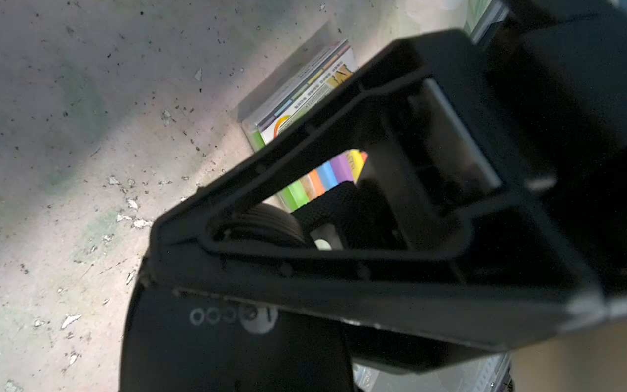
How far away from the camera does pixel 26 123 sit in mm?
128

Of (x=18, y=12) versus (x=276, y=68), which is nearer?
(x=18, y=12)

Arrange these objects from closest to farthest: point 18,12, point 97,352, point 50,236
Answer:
1. point 18,12
2. point 50,236
3. point 97,352

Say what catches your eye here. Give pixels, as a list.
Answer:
- black mouse (227, 375)

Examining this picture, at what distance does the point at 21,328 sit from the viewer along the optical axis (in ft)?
0.450

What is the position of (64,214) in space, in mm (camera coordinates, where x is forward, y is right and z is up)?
(145, -125, -9)

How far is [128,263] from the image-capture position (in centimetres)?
17.2

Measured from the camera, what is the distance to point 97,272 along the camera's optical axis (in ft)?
0.525

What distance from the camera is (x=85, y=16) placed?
5.50 inches

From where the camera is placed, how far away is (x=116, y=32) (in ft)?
0.495

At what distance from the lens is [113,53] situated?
151 millimetres

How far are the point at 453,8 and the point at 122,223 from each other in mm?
362

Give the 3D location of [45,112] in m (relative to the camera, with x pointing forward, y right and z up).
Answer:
(0.133, -0.125, 0.037)

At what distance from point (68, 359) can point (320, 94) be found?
0.215 metres

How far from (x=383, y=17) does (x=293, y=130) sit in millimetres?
243

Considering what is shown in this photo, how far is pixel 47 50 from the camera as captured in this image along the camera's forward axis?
13.0 cm

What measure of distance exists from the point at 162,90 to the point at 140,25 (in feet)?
0.102

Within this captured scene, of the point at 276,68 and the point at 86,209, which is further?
the point at 276,68
